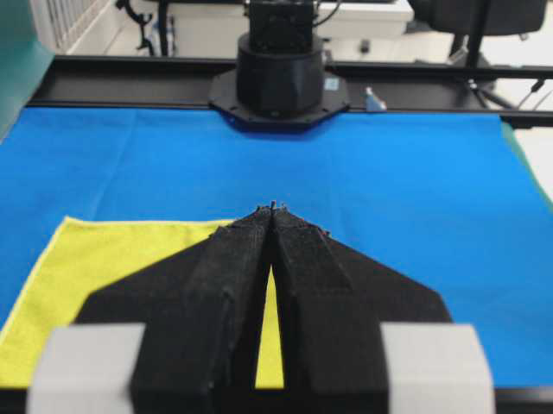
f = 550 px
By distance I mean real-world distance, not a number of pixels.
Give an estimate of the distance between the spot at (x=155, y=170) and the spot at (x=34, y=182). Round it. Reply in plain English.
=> My estimate is 15 centimeters.
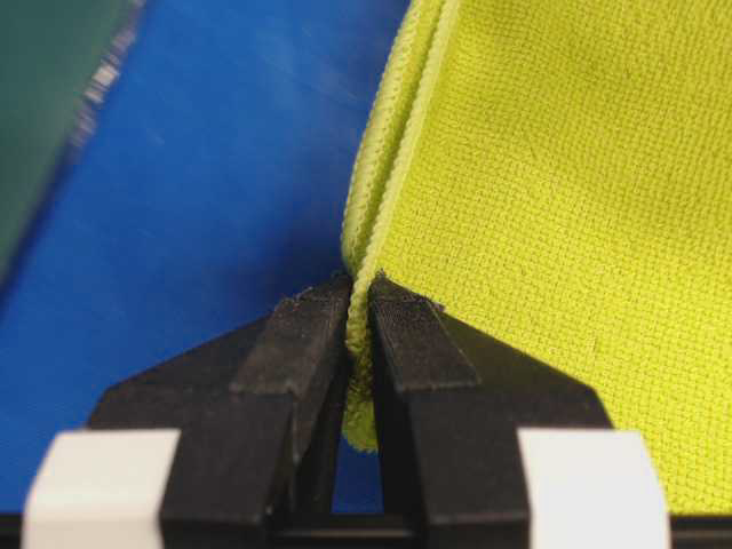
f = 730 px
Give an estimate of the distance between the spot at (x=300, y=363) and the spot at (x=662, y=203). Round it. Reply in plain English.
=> My estimate is 11 centimeters.
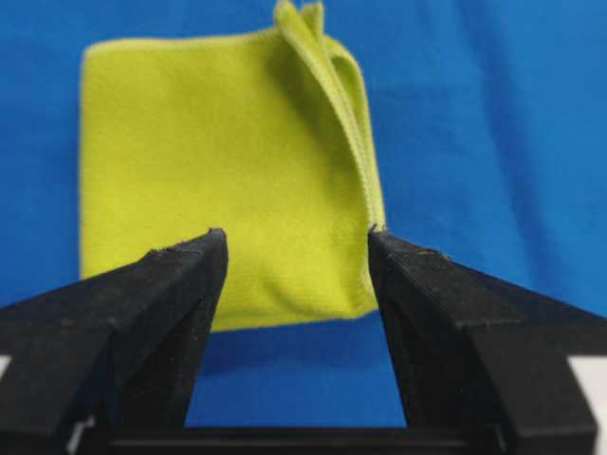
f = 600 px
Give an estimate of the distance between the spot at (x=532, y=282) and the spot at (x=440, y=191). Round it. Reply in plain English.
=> My estimate is 5 centimeters.
